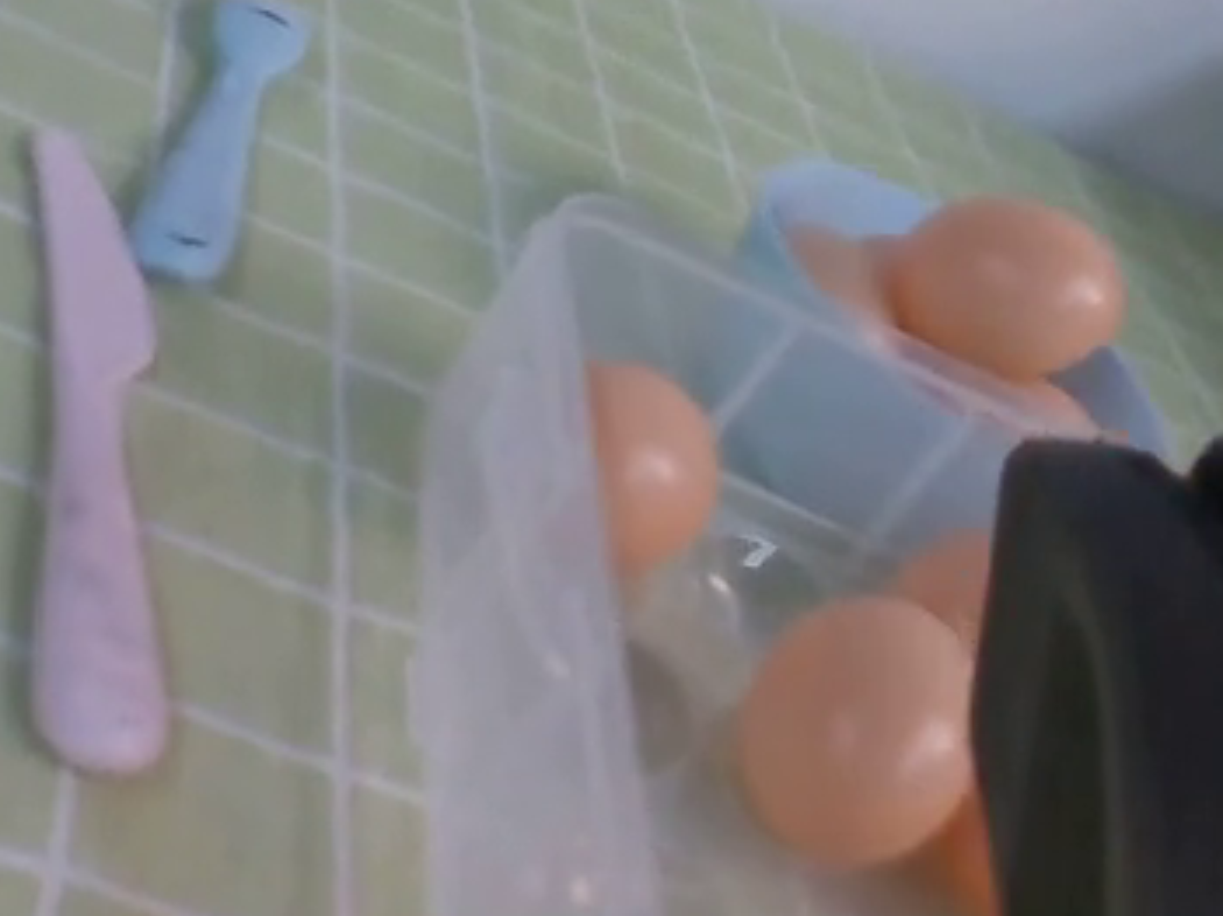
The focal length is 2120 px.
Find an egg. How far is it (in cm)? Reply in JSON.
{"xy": [850, 732], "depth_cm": 37.1}
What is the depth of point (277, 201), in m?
0.508
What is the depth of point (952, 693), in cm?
36.8
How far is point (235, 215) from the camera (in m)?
0.476
